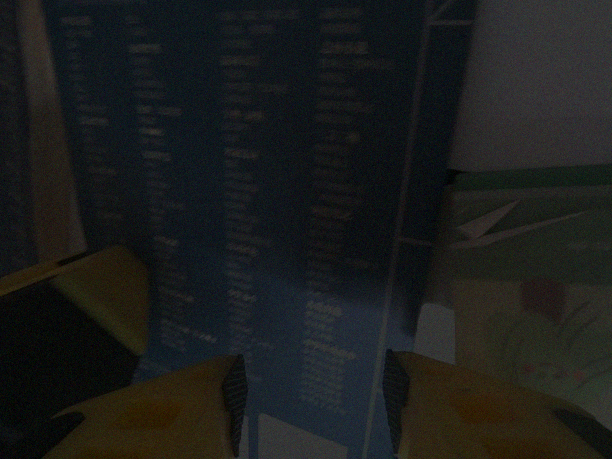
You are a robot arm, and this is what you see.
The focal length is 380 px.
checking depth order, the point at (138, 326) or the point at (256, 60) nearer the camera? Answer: the point at (256, 60)
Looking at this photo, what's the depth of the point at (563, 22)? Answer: 77 millimeters
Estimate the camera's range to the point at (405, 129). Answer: 89 millimeters
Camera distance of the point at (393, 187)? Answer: 94 millimeters
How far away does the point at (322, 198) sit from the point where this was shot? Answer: 103 millimeters
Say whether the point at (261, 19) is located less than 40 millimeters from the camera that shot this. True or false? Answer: false
